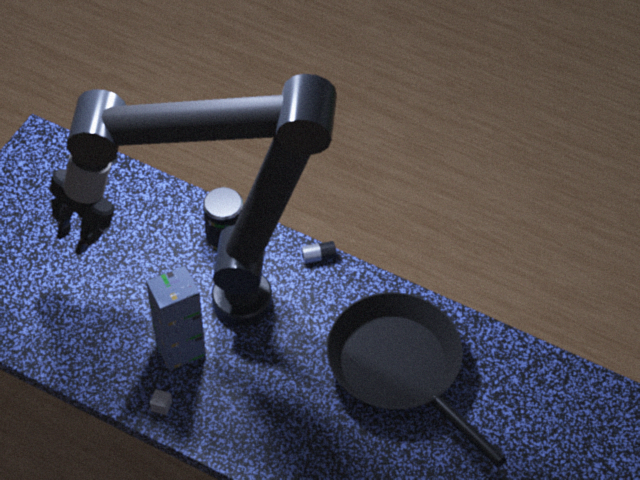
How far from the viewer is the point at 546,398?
97.38 inches

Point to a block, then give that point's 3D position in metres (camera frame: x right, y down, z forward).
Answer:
[160, 402], at (-0.275, 0.280, 2.426)

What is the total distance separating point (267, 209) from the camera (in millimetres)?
2287

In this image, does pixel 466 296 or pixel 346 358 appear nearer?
pixel 346 358

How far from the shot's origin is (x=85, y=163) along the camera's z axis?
230.4 centimetres

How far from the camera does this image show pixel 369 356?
98.94 inches

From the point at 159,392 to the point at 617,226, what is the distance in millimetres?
1473

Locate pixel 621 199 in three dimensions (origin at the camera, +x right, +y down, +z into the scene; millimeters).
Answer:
(754, -101, 3514)

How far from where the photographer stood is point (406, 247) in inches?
134.64

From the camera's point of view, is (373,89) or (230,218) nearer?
(230,218)

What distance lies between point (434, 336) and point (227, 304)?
37.8 centimetres

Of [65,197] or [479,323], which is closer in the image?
[65,197]

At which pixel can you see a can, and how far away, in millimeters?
[220, 212], 2562 millimeters

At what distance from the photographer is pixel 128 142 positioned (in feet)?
7.383

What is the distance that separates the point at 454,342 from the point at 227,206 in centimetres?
48.1

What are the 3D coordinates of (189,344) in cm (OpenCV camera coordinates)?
(-22.8, 18.3, 245.8)

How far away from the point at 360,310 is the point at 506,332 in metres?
0.269

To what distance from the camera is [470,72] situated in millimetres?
3754

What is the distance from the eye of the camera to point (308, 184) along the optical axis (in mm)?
3527
